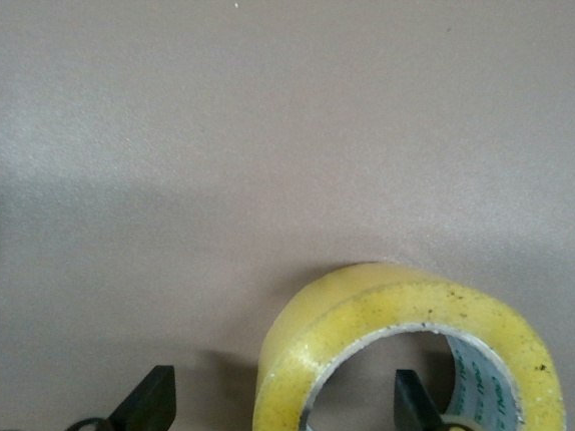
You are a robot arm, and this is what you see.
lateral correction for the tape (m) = right: 0.028
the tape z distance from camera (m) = 0.127
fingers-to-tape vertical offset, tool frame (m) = up: 0.046
